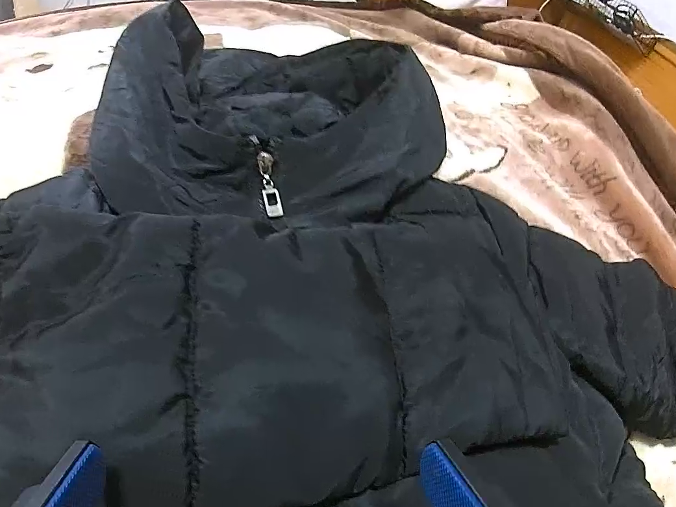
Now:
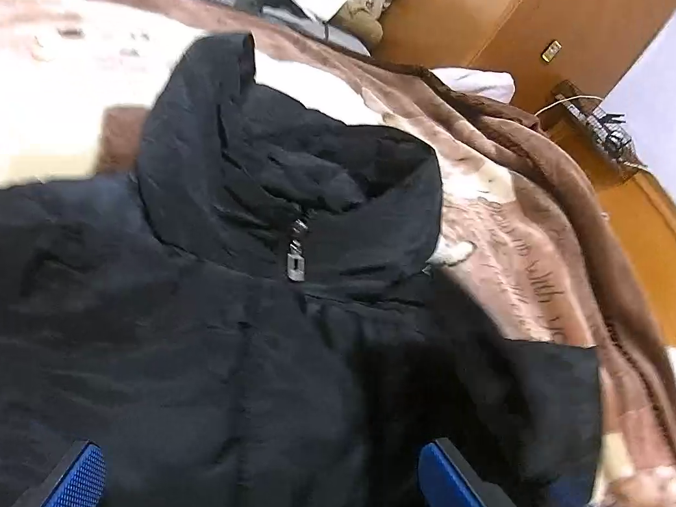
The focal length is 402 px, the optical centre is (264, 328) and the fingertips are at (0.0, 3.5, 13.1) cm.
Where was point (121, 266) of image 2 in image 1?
[46, 242]
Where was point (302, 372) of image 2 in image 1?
[262, 307]
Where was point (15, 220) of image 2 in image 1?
out of view
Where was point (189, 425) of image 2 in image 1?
[123, 387]
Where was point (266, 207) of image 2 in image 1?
[222, 150]
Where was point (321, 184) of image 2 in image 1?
[290, 115]
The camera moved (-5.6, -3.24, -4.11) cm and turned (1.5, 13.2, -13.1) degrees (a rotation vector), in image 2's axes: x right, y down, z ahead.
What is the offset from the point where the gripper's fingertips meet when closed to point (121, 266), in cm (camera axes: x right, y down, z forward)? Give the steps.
Same point in image 1: (46, 242)
Lens distortion: too large to triangulate
Depth by eye ~ 18.1 cm
Right of the camera ~ -6.8 cm
Down from the camera ~ -2.9 cm
From the fingertips = (right, down, depth) - fingertips = (-6.8, -2.9, 18.1) - (0.0, 3.5, 13.1) = (-6.8, -6.4, 5.0) cm
If I closed now, would that point be between the fingertips? no
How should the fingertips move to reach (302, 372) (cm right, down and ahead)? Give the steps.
Same point in image 1: (262, 307)
Lens distortion: small
Without the rotation = (262, 307) rotated by (-1.5, -13.2, 13.1) degrees = (172, 306)
Parallax in x = 172 - 302 = -130 px
Pixels from centre = 172 - 264 = -92 px
Depth = (focal length * move right - pixels from centre * move ahead) / parallax = (402 * (-5.6) - (-92) * (-4.11)) / (-130) = (-2251.2 - 378.12) / (-130) = -2629.32 / (-130) = 20.2 cm
Right of the camera = (x - centre x) * depth / focal length = (302 - 264) * 20.2 / 402 = 1.9 cm
Down from the camera = (y - centre y) * depth / focal length = (372 - 328) * 20.2 / 402 = 2.2 cm
From the fingertips = (right, down, depth) - fingertips = (1.9, 2.2, 20.2) - (0.0, 3.5, 13.1) = (1.9, -1.3, 7.1) cm
If I closed now, would that point be between the fingertips? no
